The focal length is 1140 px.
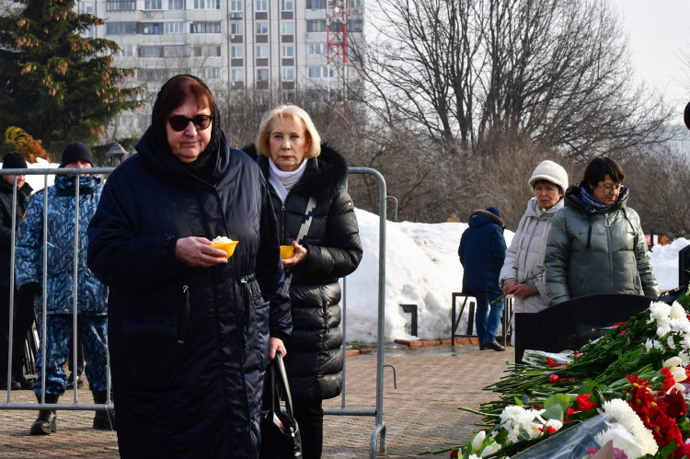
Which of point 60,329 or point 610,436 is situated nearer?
point 610,436

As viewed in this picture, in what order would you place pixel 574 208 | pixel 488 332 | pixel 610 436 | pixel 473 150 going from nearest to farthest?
pixel 610 436 → pixel 574 208 → pixel 488 332 → pixel 473 150

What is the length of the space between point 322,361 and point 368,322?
33.7 ft

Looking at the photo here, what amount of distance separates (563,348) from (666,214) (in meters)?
43.3

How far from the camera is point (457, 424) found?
27.0 feet

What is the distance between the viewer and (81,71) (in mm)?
34830

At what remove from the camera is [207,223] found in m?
3.79

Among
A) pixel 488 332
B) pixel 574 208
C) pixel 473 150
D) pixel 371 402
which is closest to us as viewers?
pixel 574 208

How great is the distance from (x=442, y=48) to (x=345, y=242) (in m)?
39.8

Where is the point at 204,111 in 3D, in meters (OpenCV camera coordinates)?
(-0.48, -0.40, 3.85)

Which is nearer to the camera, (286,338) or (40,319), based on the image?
(286,338)

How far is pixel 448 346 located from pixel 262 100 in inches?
1728

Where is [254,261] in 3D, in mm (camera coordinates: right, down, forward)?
(-313, 111, 3924)

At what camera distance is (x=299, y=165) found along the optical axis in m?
5.35

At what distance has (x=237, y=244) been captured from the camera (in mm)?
3806

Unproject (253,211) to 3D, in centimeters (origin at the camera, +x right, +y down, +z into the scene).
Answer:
(-32, -6, 395)

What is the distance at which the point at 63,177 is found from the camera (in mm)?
7323

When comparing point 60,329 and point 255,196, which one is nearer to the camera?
point 255,196

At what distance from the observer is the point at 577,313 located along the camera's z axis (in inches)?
204

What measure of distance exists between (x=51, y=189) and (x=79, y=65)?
28845 millimetres

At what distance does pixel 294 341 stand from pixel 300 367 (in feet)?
0.39

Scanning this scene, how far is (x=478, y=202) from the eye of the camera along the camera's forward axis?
124 feet

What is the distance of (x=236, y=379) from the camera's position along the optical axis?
147 inches
